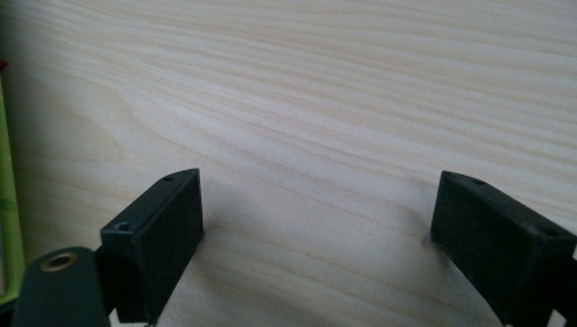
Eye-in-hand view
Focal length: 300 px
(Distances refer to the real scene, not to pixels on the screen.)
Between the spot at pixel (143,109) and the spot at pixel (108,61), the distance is 3.8 cm.
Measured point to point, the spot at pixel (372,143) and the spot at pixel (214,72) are 7.9 cm apart.
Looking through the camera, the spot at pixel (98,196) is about 10.7 cm away.
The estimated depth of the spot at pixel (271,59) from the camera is 14.3 cm.
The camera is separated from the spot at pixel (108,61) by 14.2 cm.
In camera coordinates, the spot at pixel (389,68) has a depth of 13.9 cm.
